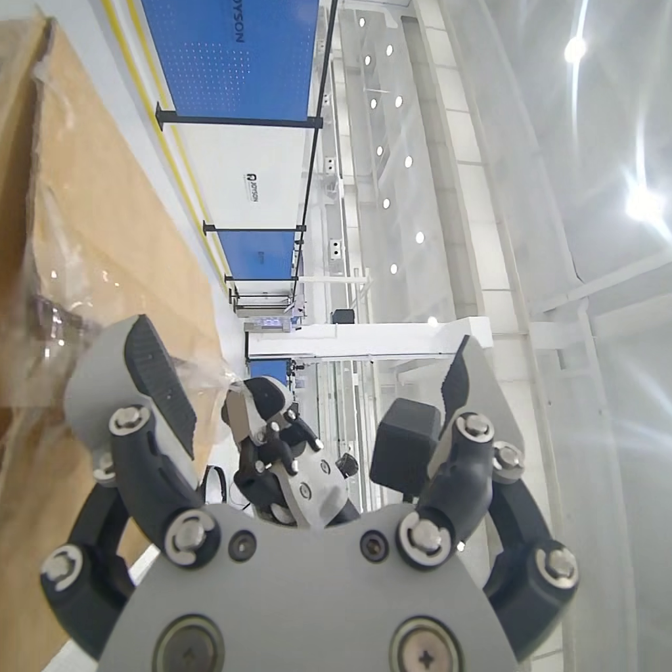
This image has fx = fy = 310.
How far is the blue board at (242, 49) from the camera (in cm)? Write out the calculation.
Actual size ≈ 90.8 cm
Edge pixels: (157, 49), (313, 49)
Size in the image = 313 - 157 = 156 px
Depth = focal length × actual size / size in the image = 310 × 90.8 / 156 = 180.4 cm
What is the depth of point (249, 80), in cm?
194.2
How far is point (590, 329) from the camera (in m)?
5.194
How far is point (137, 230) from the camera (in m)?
0.197
